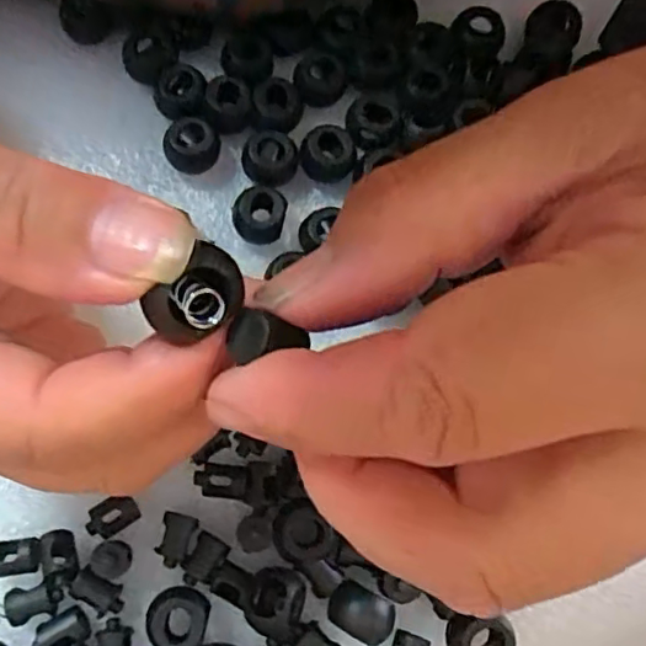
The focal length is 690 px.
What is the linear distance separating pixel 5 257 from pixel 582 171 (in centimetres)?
9.3

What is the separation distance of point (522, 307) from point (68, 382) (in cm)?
7.3

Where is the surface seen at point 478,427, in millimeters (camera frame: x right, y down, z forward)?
(20, 14, 95)

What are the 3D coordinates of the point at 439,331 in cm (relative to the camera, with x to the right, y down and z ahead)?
(1.5, 0.1, 9.6)

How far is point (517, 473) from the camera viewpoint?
10.2cm

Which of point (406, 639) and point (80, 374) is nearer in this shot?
point (80, 374)

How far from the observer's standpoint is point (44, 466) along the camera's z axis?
11.5 cm

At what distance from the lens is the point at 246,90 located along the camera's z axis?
0.730 ft

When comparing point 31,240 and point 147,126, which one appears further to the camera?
point 147,126

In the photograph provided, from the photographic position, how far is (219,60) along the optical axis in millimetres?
232

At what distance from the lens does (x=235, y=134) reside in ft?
0.744

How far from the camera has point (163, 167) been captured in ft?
0.740

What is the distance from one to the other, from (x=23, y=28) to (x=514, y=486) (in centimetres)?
21.7

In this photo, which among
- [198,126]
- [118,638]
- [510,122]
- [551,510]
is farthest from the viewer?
[198,126]

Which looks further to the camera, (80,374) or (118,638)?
(118,638)

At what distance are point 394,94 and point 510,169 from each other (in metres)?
0.127

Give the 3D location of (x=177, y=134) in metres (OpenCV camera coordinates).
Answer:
(-0.046, -0.059, 0.217)

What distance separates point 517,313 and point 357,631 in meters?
0.125

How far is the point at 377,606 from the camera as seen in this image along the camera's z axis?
0.608 feet

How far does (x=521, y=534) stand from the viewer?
3.87 inches

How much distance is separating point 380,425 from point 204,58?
174 millimetres

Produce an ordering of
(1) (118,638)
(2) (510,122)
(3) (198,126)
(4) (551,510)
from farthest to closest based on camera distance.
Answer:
1. (3) (198,126)
2. (1) (118,638)
3. (2) (510,122)
4. (4) (551,510)

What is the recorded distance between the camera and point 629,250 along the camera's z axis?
95mm
